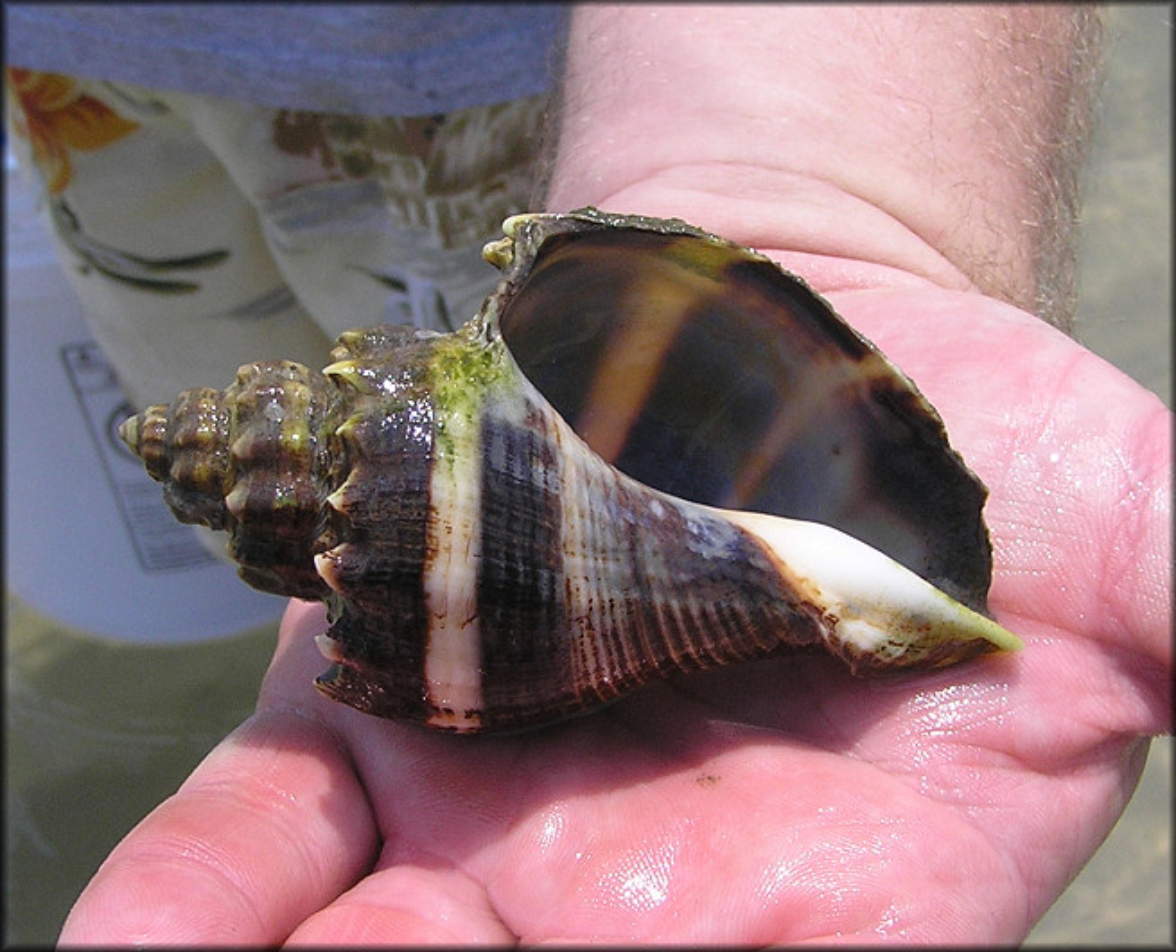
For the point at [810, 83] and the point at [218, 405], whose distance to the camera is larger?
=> point at [810, 83]
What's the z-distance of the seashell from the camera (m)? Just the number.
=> 0.223
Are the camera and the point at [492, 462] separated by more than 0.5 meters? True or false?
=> False
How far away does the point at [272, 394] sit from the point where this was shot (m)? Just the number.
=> 0.222
